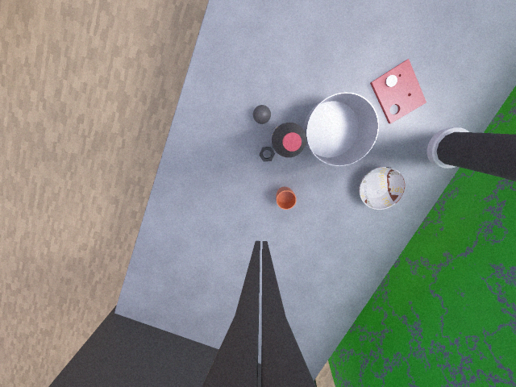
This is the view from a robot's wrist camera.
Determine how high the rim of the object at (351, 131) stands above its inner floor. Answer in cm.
8.1
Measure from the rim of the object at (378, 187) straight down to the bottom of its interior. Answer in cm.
3.1
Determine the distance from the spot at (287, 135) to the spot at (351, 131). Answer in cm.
22.5
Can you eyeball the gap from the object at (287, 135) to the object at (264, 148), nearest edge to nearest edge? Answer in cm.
0.6
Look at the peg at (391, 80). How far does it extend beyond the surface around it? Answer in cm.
0.7
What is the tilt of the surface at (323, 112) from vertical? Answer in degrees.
90
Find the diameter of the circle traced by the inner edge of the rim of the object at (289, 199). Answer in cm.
4.2
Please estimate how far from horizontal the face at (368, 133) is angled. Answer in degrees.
87
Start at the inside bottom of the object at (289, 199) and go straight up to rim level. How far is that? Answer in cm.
3.8
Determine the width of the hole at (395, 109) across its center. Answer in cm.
2.2
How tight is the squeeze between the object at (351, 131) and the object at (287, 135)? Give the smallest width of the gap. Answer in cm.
0.6
